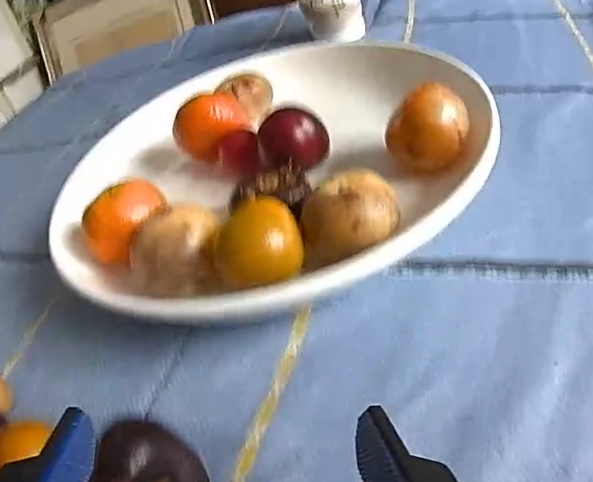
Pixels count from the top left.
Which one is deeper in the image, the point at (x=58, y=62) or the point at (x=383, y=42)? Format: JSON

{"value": "point at (x=58, y=62)"}

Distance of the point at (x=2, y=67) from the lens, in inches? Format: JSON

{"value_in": 53.8}

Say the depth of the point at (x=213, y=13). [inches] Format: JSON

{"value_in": 50.1}

